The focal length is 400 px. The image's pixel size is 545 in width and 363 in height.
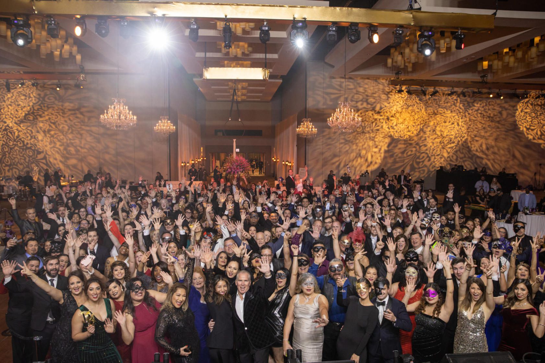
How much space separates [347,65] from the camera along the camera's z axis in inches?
564

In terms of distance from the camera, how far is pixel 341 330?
11.6 ft

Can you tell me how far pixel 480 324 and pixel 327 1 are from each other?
6.42m

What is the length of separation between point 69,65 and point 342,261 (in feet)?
41.0

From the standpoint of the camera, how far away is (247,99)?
19.2 metres

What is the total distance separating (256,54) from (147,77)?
742cm

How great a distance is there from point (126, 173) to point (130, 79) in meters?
4.08

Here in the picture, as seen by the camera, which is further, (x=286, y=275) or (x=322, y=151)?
(x=322, y=151)

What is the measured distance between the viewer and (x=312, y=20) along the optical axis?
5625 millimetres

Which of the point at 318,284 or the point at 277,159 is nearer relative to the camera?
the point at 318,284

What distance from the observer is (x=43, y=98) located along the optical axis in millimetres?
17375

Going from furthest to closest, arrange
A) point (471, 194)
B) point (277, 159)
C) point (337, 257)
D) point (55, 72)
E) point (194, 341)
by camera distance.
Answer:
point (277, 159) → point (471, 194) → point (55, 72) → point (337, 257) → point (194, 341)

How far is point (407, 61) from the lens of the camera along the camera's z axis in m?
10.9

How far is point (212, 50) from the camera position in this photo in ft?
37.3

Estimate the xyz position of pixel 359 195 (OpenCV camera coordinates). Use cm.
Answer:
(217, 35, 998)

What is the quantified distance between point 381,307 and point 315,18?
4008 millimetres

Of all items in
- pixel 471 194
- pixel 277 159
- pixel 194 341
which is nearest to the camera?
pixel 194 341

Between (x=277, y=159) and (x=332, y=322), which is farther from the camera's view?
(x=277, y=159)

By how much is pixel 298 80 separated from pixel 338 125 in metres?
7.45

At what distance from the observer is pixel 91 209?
7.81m

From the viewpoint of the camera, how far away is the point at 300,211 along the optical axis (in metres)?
5.95

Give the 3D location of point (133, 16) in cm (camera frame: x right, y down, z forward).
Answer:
(-190, -225, 546)

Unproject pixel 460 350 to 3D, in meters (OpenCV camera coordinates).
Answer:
(1.63, 1.47, 3.49)
